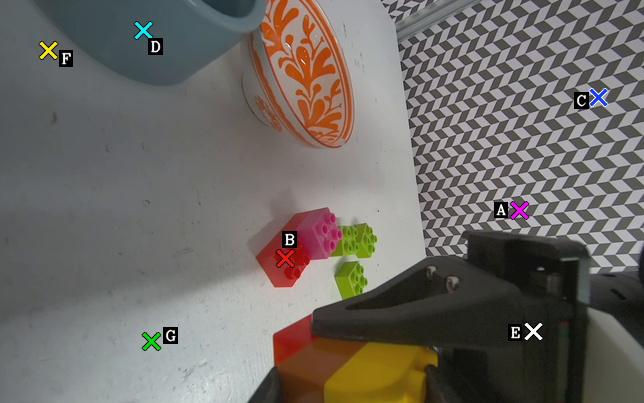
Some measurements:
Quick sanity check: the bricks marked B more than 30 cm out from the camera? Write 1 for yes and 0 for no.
0
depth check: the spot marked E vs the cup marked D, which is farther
cup marked D
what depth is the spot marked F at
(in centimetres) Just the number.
13.5
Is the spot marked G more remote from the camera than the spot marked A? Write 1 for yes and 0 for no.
0
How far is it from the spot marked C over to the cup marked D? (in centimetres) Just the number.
75.7
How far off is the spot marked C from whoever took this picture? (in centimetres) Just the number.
50.1
